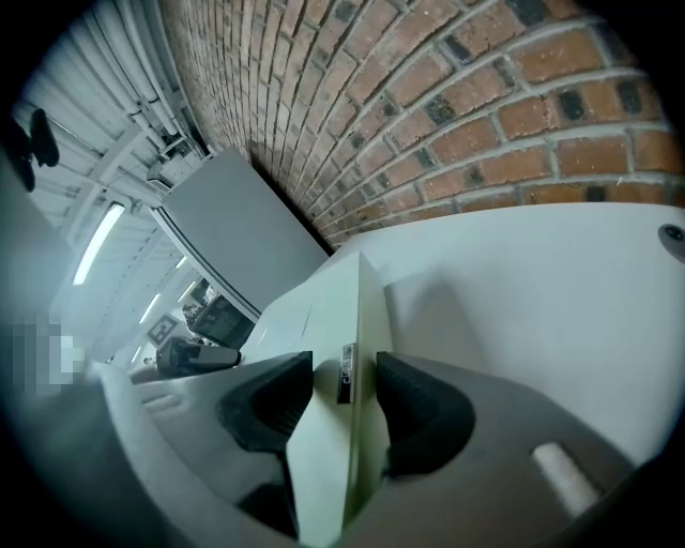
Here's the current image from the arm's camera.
Pixel (x=279, y=376) is at a depth of 69 mm.
Pixel (x=359, y=165) appears at a camera distance of 365 mm.
Along the camera's viewing axis, pixel (x=382, y=254) is 355 mm out.
Pixel (x=427, y=329) lies at roughly 160 mm from the camera.
The distance between the lens and pixel (x=242, y=265) is 740 mm.
